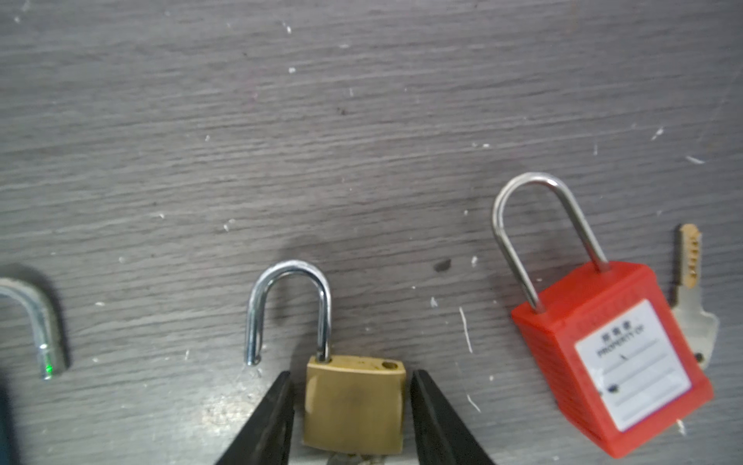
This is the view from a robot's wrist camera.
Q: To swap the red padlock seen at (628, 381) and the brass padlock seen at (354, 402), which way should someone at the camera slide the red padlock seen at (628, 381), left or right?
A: left
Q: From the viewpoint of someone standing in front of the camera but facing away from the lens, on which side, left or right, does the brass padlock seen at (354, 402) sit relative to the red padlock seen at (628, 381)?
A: left
